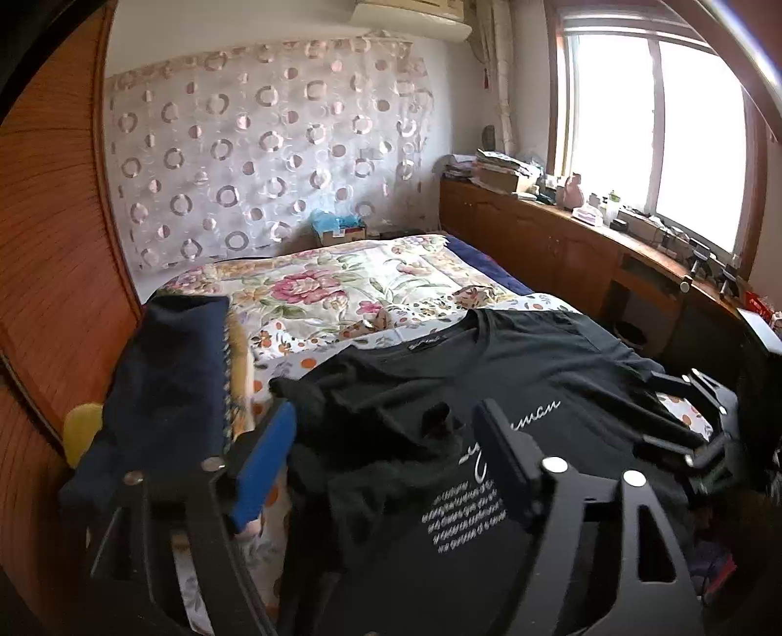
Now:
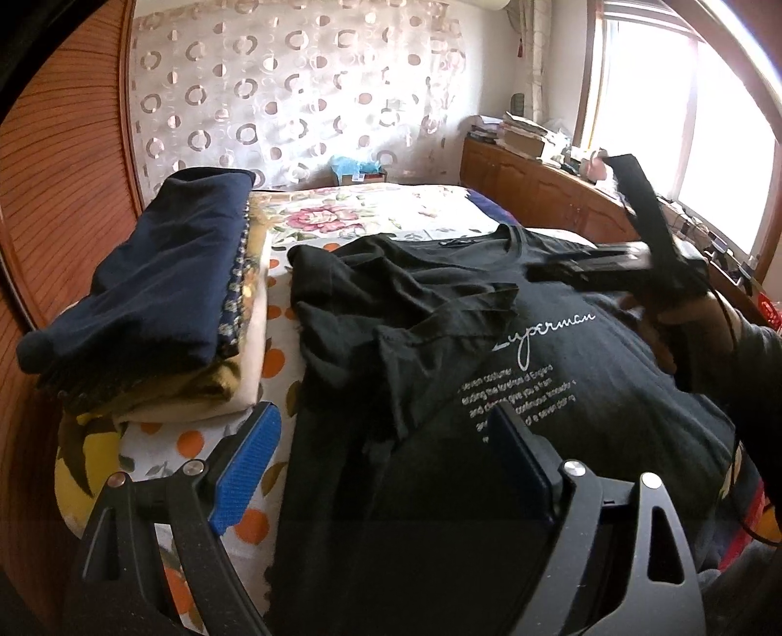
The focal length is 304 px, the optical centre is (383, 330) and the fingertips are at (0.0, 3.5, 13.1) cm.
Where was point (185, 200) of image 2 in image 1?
[168, 349]
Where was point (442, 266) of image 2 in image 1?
[408, 380]
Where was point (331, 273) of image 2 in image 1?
[306, 412]
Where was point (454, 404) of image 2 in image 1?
[416, 522]
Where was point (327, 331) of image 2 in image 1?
[306, 472]
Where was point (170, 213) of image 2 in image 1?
[158, 364]
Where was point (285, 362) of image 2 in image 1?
[278, 494]
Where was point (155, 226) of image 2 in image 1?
[147, 375]
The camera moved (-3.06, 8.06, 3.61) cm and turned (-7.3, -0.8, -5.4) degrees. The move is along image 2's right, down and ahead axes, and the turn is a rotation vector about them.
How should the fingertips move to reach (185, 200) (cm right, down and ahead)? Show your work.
Same point in image 1: (168, 349)
Lens distortion: too large to triangulate
Estimated depth ≈ 21.3 cm
Right of the camera ≈ -17.9 cm
Down from the camera ≈ -11.7 cm
From the fingertips = (right, down, depth) - fingertips = (-17.9, -11.7, 21.3) - (0.0, 3.5, 13.1) = (-17.9, -15.2, 8.2) cm
Would closing now pinch that exact spot? no
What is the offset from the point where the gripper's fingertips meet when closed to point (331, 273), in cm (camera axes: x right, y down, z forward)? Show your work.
Same point in image 1: (306, 412)
Lens distortion: small
With the camera's turn undone = (306, 412) rotated by (7.3, 0.8, 5.4) degrees = (307, 364)
Disparity in y = 364 - 273 = 91 px
Pixels from centre = 364 - 330 = 34 px
Depth = (focal length × move down - pixels from centre × move ahead) / disparity = (304 × 8.06 - 34 × 3.61) / 91 = (2450.24 - 122.74) / 91 = 2327.5 / 91 = 25.6 cm
Right of the camera = (x - centre x) × depth / focal length = (331 - 383) × 25.6 / 304 = -4.4 cm
Down from the camera = (y - centre y) × depth / focal length = (273 - 330) × 25.6 / 304 = -4.8 cm
From the fingertips = (right, down, depth) - fingertips = (-4.4, -4.8, 25.6) - (0.0, 3.5, 13.1) = (-4.4, -8.3, 12.5) cm
Would closing now pinch that exact spot? no
